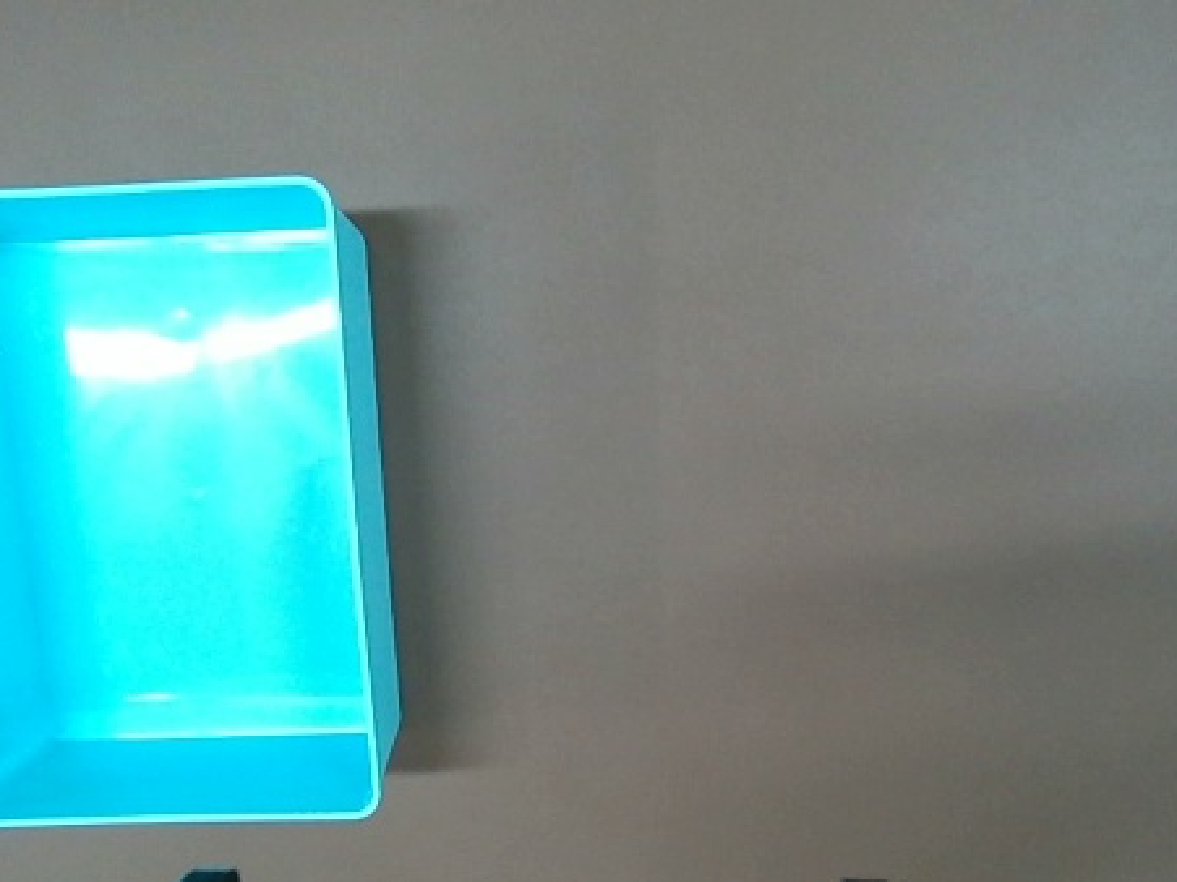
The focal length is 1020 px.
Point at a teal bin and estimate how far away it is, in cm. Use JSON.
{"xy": [118, 392], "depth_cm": 59.0}
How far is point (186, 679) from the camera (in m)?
0.622
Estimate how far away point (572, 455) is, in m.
0.595
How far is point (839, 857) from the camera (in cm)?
64.1
